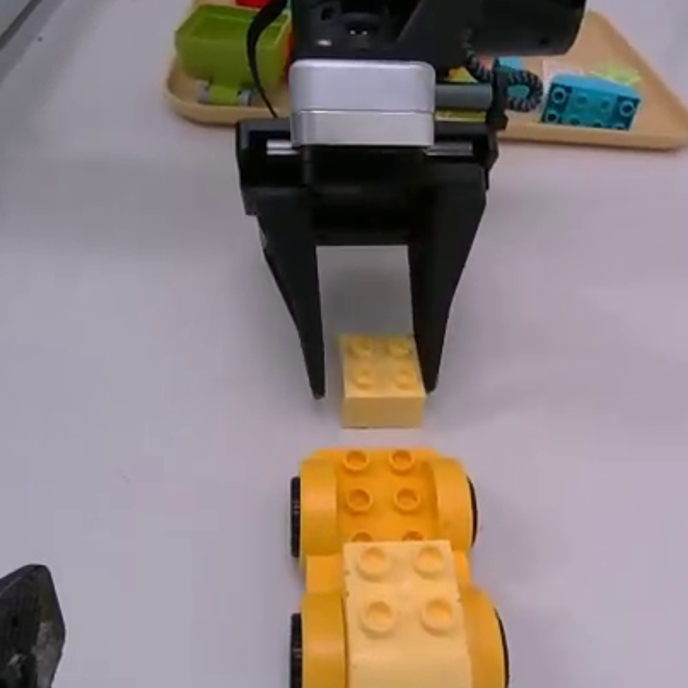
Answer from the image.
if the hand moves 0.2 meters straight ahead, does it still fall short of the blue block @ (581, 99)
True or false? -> True.
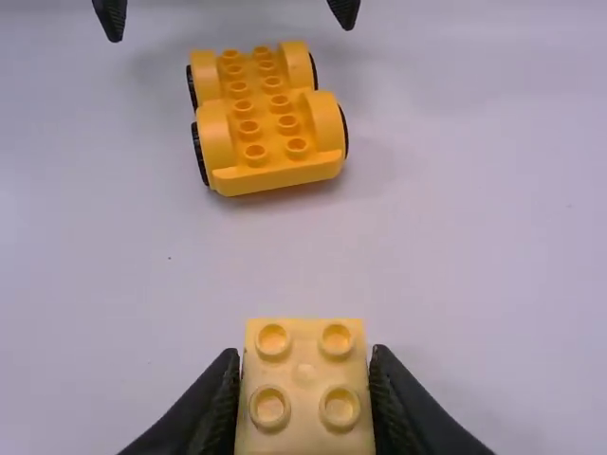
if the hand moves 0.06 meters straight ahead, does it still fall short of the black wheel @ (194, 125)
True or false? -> True.
